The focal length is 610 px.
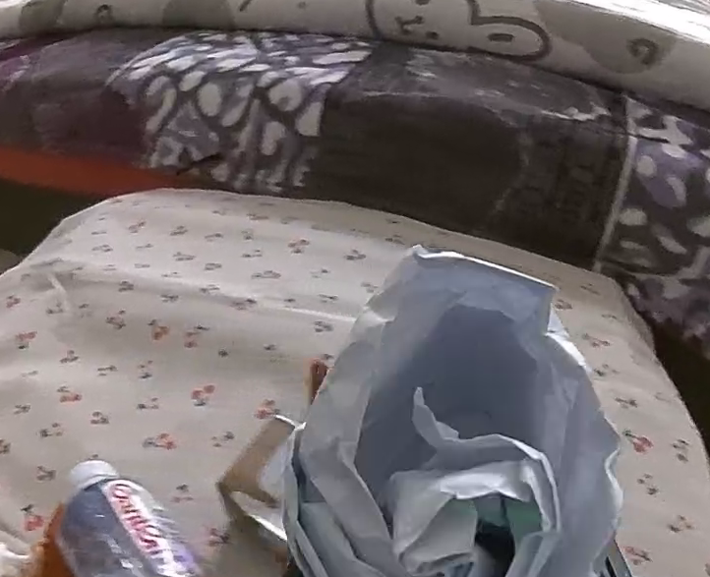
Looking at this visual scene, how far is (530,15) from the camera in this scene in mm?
576

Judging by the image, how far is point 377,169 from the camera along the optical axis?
54.1 cm

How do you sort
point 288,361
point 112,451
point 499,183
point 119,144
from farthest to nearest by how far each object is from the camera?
point 119,144, point 499,183, point 288,361, point 112,451

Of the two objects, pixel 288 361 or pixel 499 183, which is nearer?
pixel 288 361

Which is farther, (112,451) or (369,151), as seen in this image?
(369,151)

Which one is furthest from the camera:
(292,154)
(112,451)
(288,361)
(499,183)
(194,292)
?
(292,154)

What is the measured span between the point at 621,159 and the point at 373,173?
0.712ft

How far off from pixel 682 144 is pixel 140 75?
571 millimetres

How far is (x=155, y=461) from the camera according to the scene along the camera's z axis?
31.1 cm

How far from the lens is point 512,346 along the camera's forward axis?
10.0 cm

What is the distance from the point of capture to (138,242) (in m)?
0.481

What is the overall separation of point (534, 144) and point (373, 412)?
1.426ft

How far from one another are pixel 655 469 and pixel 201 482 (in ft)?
0.814

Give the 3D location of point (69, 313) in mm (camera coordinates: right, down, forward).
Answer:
(-210, 10, 411)

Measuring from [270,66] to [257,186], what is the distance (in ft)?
0.422

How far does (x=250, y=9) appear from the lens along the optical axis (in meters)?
0.710

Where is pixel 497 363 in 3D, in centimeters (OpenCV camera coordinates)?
(2.4, 1.2, 10.0)

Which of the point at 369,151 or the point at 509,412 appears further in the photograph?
the point at 369,151

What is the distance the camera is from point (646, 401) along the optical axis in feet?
1.102

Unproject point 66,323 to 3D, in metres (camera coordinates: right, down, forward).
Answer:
(-0.209, 0.018, 0.403)

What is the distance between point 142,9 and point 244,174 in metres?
0.410

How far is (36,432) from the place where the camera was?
323 millimetres

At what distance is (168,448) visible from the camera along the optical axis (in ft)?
1.043
